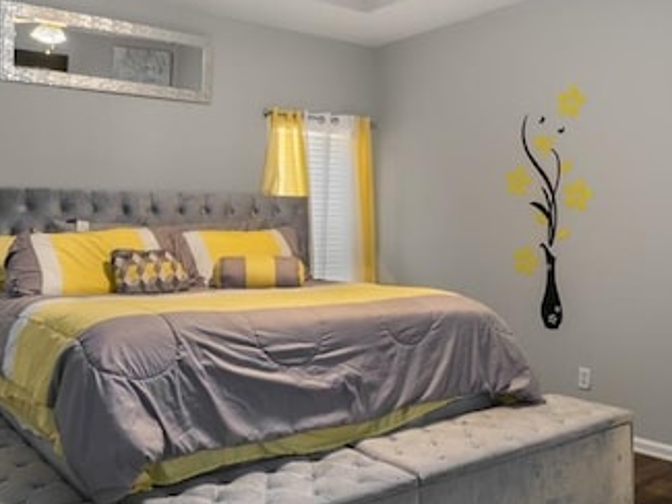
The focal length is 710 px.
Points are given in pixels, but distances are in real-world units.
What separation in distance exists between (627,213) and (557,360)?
979mm

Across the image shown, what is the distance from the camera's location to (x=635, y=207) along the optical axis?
392 cm

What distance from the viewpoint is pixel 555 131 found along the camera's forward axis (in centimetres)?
431

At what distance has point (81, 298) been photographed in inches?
118

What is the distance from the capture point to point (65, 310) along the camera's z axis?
97.7 inches

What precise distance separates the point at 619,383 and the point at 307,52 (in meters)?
3.04

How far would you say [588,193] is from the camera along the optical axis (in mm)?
4137

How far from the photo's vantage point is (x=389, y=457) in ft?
8.01

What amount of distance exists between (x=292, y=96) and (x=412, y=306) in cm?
263

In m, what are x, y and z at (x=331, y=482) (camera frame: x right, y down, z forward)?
(-0.01, 0.71, 2.21)

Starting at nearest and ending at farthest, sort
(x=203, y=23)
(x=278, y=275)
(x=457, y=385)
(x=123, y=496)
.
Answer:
(x=123, y=496), (x=457, y=385), (x=278, y=275), (x=203, y=23)

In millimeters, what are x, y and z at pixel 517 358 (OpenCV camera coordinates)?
(785, 460, 3122)

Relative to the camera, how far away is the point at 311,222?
5131mm

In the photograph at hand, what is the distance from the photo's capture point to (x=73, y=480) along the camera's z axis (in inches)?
83.3

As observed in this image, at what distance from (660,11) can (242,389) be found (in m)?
3.01

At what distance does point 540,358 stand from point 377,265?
1.60m

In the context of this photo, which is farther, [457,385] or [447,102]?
[447,102]

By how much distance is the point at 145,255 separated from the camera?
3.51m

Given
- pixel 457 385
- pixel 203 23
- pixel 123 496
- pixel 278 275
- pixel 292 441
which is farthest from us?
pixel 203 23

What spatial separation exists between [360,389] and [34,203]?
2.27 metres

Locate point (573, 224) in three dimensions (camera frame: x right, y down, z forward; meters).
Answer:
(1.39, -0.16, 4.22)

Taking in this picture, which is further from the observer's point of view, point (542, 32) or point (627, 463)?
point (542, 32)

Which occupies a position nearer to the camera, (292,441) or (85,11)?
(292,441)
